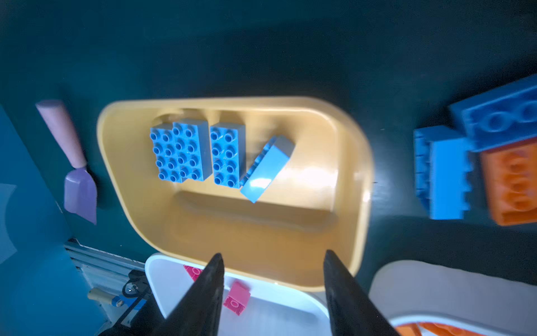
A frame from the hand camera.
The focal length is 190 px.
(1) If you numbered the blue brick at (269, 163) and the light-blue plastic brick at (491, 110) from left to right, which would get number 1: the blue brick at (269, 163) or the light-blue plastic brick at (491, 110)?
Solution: The blue brick.
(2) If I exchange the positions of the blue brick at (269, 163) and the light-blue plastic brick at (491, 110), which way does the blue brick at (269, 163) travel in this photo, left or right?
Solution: Right.
